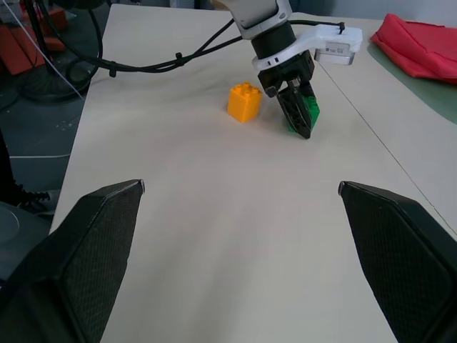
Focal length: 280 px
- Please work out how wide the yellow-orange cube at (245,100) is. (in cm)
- about 4.0 cm
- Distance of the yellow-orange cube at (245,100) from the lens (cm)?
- about 35.2 cm
